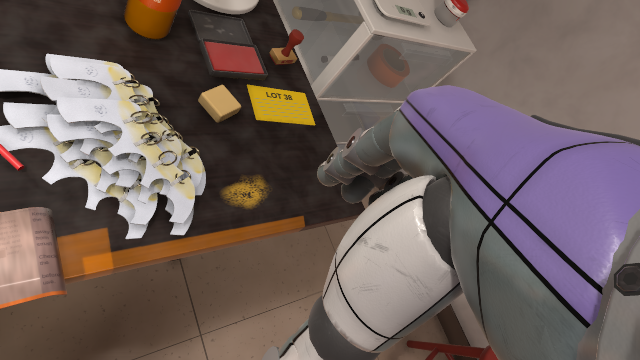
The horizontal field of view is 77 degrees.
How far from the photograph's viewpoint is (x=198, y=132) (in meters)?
0.62

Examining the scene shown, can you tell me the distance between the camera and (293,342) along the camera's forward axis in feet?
0.40

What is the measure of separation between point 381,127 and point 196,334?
1204 mm

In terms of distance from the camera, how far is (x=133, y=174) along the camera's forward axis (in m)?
0.53

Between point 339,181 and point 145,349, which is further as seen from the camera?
point 145,349

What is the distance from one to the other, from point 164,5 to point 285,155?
0.29 metres

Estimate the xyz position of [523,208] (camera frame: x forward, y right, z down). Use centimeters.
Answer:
(6.6, 3.3, 0.5)

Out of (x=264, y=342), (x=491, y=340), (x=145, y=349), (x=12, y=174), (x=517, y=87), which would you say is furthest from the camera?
(x=517, y=87)

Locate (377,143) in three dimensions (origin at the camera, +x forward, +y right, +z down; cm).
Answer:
(15.8, 2.2, -1.4)

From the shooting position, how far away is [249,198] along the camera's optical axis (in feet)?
2.02

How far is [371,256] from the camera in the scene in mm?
93

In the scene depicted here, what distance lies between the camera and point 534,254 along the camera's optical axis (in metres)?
0.06

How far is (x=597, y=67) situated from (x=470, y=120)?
4.678 ft

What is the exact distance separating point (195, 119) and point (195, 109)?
0.064 ft

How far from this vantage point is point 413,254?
0.286 feet

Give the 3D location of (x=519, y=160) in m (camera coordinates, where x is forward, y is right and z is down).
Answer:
(0.072, 0.035, -0.003)

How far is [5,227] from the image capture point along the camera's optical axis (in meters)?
0.42

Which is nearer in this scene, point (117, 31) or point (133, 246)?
point (133, 246)

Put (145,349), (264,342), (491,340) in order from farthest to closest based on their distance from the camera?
1. (264,342)
2. (145,349)
3. (491,340)

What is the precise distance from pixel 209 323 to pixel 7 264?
0.89 m

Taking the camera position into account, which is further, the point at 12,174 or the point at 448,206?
the point at 12,174

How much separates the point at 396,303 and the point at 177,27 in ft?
2.38

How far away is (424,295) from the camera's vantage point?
3.54 inches
